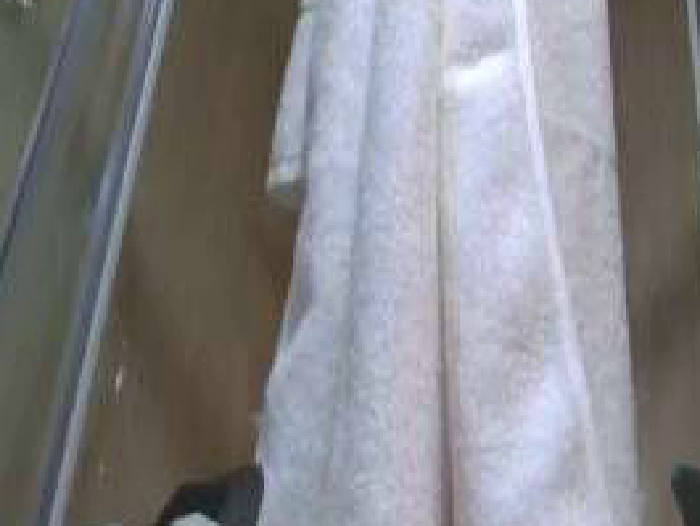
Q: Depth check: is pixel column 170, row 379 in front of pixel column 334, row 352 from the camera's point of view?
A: No.
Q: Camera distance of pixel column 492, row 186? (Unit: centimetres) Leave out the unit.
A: 45.6
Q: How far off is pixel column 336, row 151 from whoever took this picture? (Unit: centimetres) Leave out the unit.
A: 49.3
